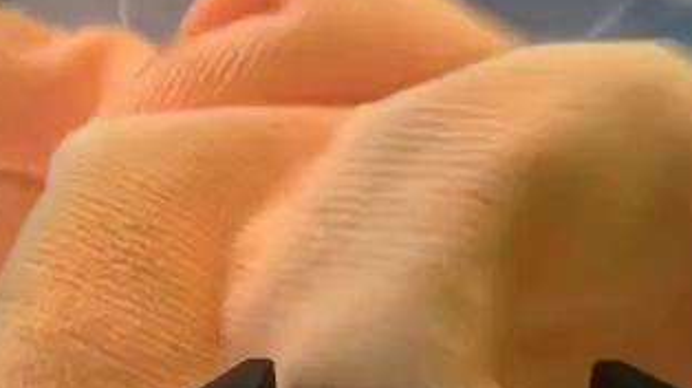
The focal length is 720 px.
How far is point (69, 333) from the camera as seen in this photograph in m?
0.129

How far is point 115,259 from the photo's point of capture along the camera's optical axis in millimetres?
132

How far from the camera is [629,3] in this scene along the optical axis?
305 mm

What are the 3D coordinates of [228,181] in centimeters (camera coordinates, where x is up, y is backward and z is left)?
(0.2, -13.8, 2.2)

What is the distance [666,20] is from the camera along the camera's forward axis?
1.010ft

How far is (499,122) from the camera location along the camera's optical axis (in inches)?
4.31

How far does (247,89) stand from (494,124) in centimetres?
5.8

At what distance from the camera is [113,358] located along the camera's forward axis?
0.128 metres

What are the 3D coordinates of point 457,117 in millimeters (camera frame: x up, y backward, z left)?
(12, -113, -18)

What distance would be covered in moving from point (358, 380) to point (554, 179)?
42 mm

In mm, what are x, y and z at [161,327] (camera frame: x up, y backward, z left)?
(-24, -130, 33)

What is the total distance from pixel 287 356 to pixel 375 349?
0.66 inches

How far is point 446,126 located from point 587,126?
0.021m

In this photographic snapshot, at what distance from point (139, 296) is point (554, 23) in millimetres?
225

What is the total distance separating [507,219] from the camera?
10.6cm

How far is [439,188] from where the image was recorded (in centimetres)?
10.9

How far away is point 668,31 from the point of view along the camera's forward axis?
1.008 ft
